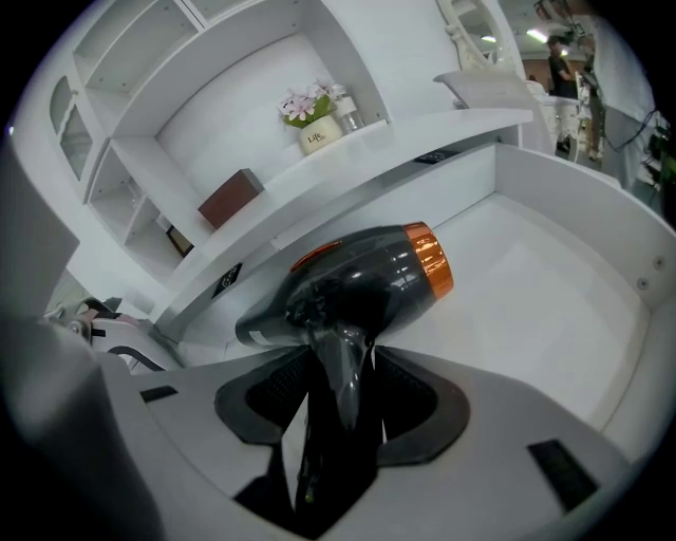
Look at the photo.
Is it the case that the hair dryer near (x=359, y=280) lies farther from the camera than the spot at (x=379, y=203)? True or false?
False.

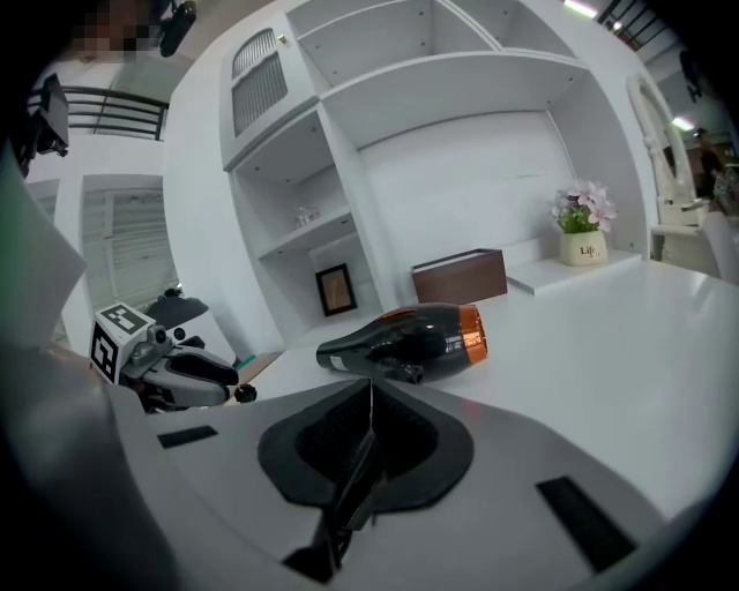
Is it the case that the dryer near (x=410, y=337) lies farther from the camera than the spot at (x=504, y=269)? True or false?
False.

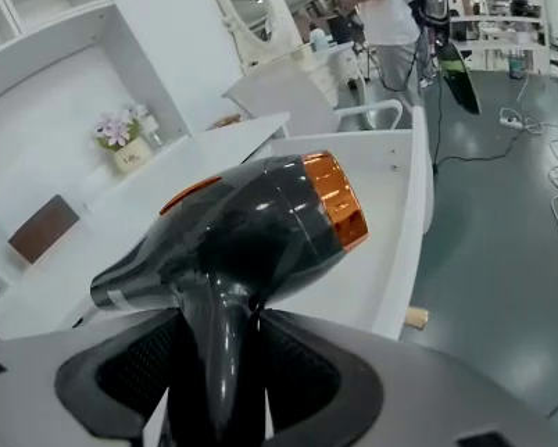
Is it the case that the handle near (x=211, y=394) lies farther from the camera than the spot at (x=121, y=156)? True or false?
False.

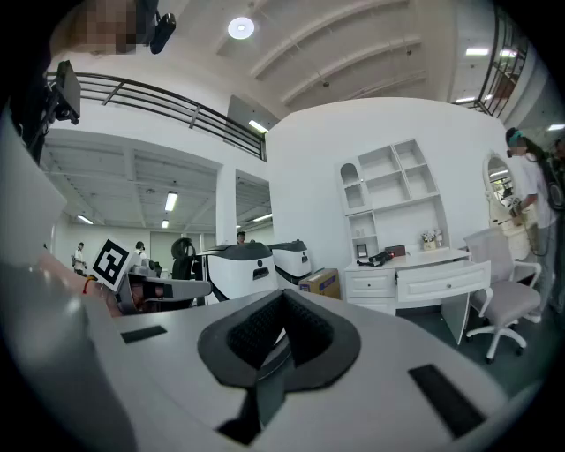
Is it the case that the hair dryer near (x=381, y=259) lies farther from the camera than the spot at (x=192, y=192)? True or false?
False.

